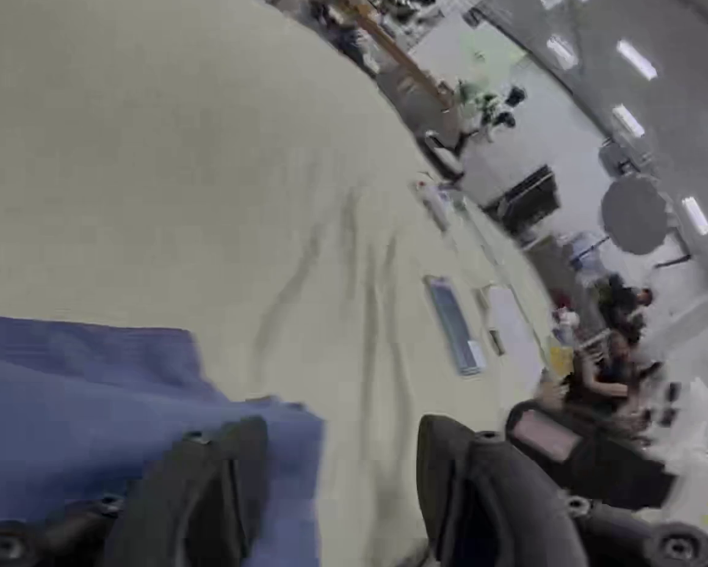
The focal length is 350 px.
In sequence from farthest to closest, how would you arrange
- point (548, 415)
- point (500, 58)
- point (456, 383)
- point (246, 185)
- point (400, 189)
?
point (500, 58) > point (400, 189) > point (456, 383) > point (246, 185) > point (548, 415)

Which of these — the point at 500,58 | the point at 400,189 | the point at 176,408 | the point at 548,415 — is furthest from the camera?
the point at 500,58

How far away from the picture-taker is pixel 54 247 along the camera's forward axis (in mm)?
139

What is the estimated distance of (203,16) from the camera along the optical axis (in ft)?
1.376

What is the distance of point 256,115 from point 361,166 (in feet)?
0.672

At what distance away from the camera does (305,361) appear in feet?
0.820

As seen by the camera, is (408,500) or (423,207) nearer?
(408,500)

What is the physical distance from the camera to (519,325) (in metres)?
0.765

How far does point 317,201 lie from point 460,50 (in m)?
5.774

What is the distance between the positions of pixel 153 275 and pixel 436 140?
174.84 inches

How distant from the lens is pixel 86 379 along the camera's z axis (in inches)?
4.89

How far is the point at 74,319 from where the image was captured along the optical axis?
0.136 m

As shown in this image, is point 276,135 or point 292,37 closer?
point 276,135

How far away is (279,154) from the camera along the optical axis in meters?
0.367

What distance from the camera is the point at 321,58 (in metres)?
0.782

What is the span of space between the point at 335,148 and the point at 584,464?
0.486 m

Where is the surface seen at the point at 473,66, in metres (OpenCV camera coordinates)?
(1.844, -3.229, 4.366)

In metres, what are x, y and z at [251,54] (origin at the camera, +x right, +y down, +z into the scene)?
(-0.164, -0.370, 0.467)

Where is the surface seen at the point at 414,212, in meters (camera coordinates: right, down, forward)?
(0.109, -0.127, 0.608)

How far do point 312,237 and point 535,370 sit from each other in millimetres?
622

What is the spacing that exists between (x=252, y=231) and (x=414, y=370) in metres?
0.214

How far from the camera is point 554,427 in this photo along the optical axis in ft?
0.620
